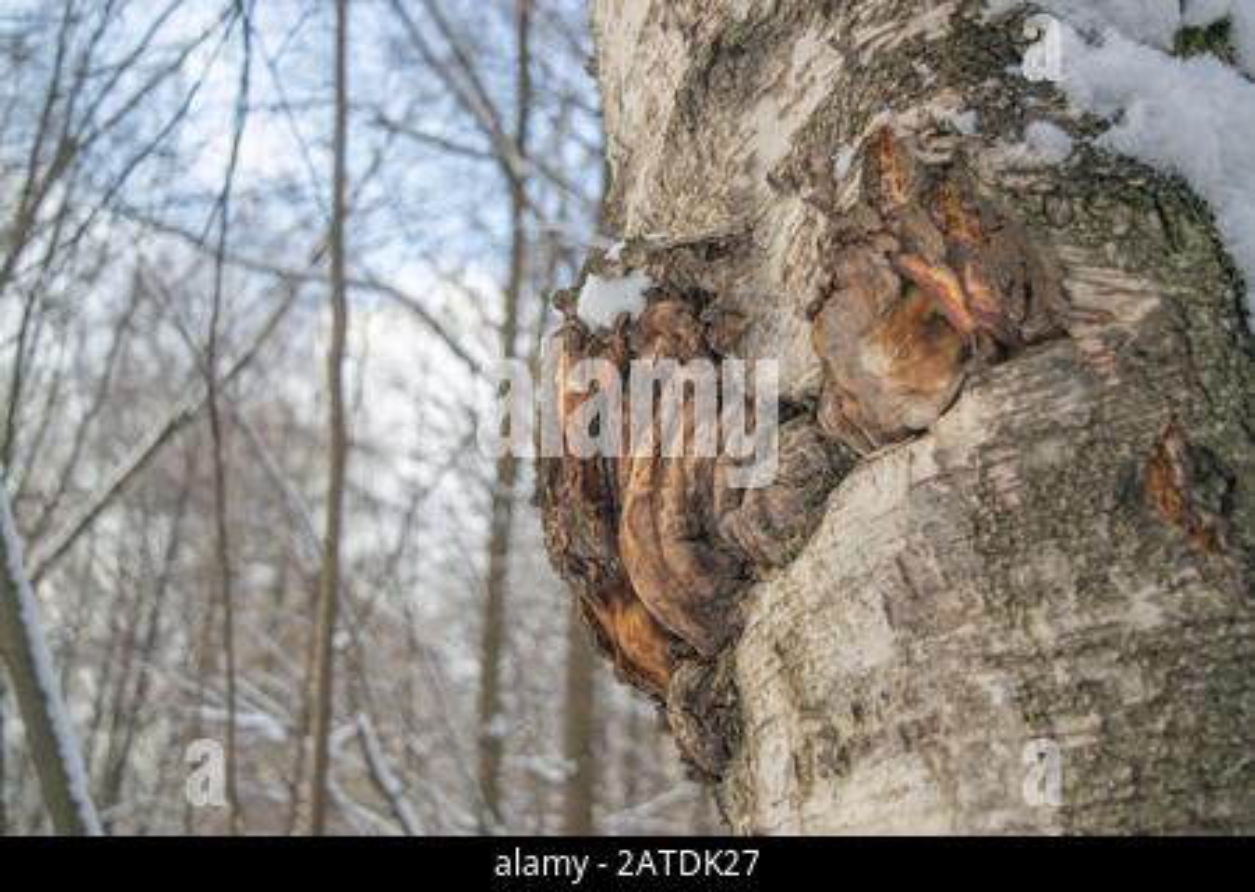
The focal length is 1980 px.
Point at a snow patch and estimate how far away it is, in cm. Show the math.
Pixel: (612, 299)
Endpoints: (575, 313), (651, 282)
Size in the image = √((651 − 575)² + (313 − 282)²) = 82 px
Real size ≈ 3.8 cm
Distance from the camera = focal length × real size / size in the image = 1980 × 3.8 / 82 = 91.8 cm
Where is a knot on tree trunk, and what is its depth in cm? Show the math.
Pixel: (921, 296)
Endpoints: (865, 452), (960, 165)
Size in the image = √((960 − 865)² + (452 − 165)²) = 302 px
Real size ≈ 12.5 cm
Distance from the camera = focal length × real size / size in the image = 1980 × 12.5 / 302 = 82.0 cm
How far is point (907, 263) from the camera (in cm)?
81.7
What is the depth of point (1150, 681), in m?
0.737
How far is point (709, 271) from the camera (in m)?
0.919
